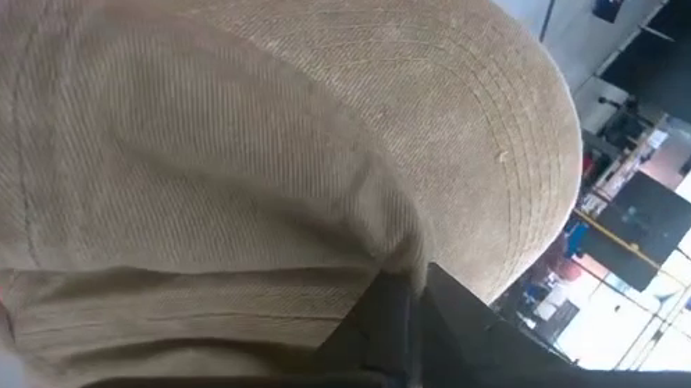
1. How far off is the spot at pixel (649, 95) from whoever took this picture in mm? Roughly is fine. Say it as you would aloud.
Four thousand one hundred five millimetres.
2. How far is the spot at pixel (180, 355) from the spot at pixel (334, 164) in mm? Roughly is fine. Say it as you would aloud.
Fifty-eight millimetres.
3. Looking at this photo, what's the depth of the hat seen at (257, 163) in mm? Roughly is fine. Say it as you would aloud.
One hundred two millimetres.
